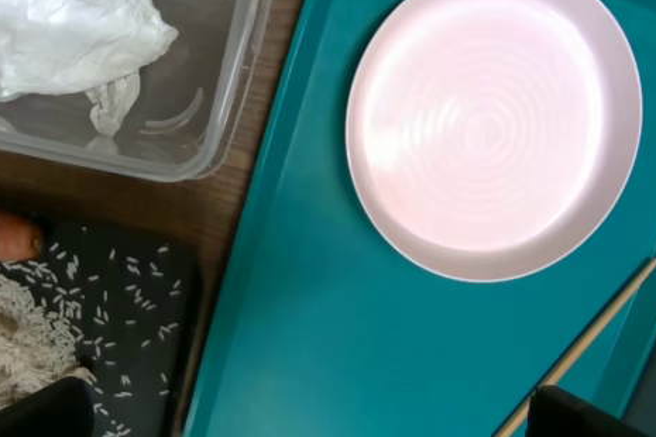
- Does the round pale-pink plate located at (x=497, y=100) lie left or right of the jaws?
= right
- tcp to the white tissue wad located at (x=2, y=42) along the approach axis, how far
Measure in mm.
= 166
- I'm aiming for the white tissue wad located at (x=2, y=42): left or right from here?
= left
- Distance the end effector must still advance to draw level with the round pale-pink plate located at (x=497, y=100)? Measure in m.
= 0.225
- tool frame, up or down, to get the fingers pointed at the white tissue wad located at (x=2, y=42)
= up
